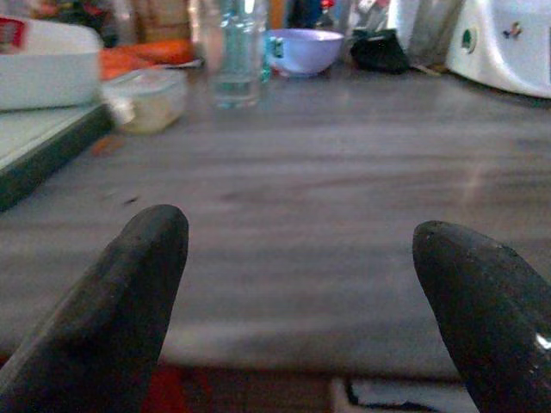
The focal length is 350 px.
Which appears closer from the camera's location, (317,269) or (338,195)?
(317,269)

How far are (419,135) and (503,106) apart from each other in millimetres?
192

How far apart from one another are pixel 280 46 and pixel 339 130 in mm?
244

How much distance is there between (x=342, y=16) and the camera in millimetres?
660

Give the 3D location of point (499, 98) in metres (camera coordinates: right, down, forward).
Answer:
(0.313, -0.153, 0.491)

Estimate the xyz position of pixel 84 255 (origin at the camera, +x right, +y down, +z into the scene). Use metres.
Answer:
(-0.105, 0.026, 0.193)

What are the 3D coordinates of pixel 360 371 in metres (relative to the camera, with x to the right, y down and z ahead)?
(0.034, 0.068, 0.145)

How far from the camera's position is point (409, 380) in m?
0.146

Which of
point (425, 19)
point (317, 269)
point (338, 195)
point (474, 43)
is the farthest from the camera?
point (425, 19)

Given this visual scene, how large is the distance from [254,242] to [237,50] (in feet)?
0.960

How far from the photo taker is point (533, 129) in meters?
0.386

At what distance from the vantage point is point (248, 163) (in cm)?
29.4

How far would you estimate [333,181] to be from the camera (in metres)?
0.270

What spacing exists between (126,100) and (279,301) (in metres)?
0.261

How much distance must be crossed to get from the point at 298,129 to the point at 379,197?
0.477 ft

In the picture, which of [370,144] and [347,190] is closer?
[347,190]

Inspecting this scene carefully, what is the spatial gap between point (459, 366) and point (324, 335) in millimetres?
82

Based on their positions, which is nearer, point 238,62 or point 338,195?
point 338,195

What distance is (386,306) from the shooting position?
0.167 metres

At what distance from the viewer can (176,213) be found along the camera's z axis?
0.092 m

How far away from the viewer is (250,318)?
0.160m

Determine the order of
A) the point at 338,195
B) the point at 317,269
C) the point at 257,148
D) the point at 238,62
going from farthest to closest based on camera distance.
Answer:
the point at 238,62 > the point at 257,148 > the point at 338,195 > the point at 317,269

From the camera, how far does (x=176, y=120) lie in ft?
1.250
